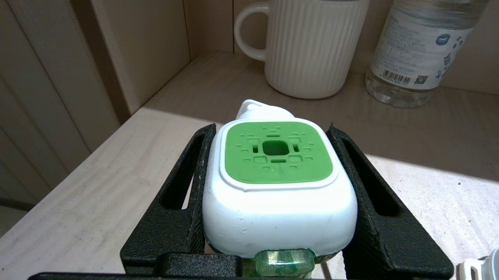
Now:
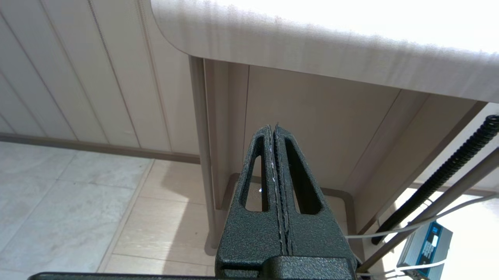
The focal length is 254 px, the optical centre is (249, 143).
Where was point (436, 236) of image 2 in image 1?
out of view
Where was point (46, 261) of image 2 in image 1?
out of view
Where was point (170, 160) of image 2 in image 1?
hidden
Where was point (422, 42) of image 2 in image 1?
out of view
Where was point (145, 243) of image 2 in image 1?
out of view
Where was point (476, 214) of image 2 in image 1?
out of view
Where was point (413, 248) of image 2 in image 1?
out of view
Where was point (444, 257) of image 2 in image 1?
out of view
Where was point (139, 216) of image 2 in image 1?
out of view
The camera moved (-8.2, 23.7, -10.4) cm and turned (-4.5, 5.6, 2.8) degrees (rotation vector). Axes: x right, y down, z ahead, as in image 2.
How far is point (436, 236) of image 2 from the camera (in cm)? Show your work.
Match in image 1: out of view, so can't triangulate
Depth ≈ 77.7 cm
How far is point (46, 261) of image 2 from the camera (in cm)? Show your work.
Match in image 1: out of view, so can't triangulate
Depth ≈ 73.0 cm
